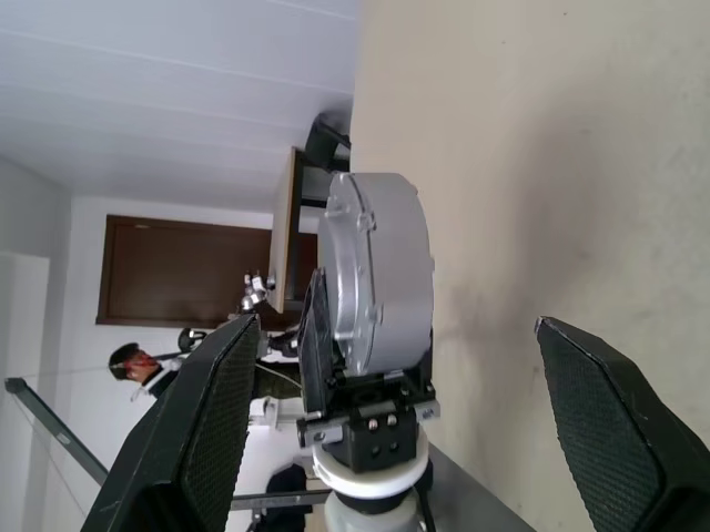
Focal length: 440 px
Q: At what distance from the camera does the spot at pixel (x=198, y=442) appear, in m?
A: About 0.065 metres.
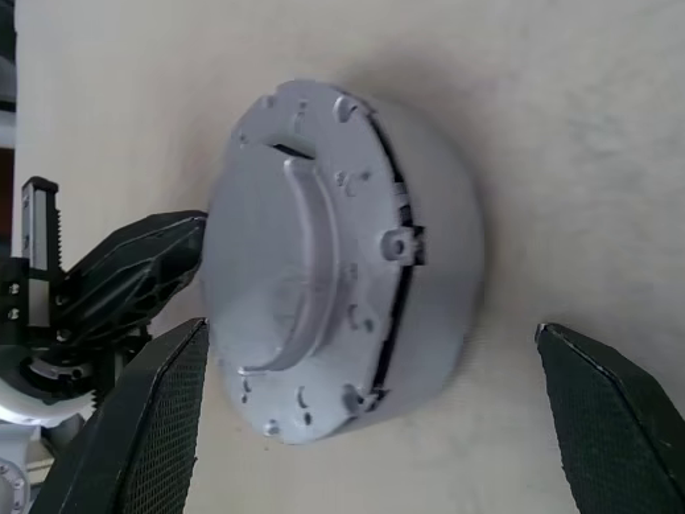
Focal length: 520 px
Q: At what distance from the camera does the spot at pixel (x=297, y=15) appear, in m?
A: About 0.179 metres.
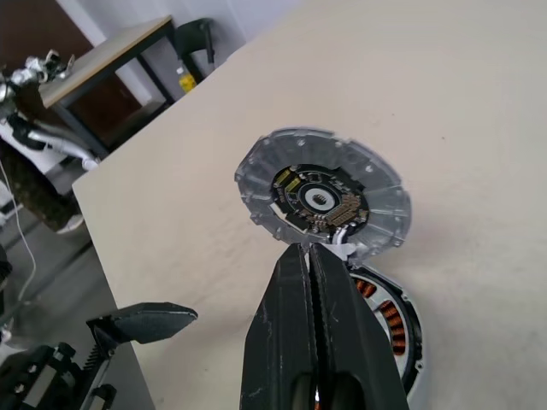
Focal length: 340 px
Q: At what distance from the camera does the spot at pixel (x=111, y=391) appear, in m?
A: About 0.207 metres.
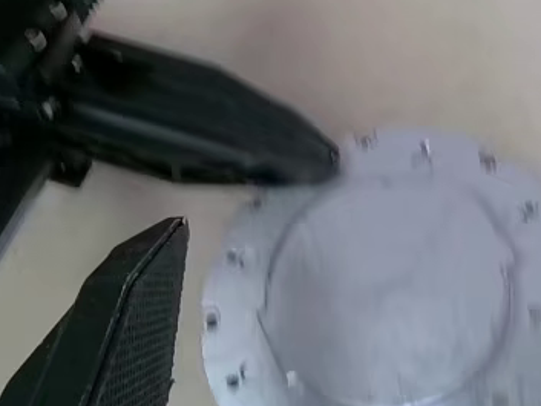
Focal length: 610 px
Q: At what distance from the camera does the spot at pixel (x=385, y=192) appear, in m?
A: About 0.152 metres.
